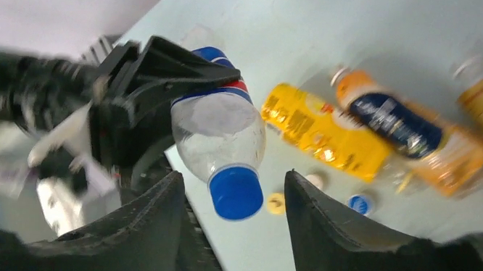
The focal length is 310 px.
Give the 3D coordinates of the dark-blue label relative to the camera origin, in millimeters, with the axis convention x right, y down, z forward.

(184, -17, 356)

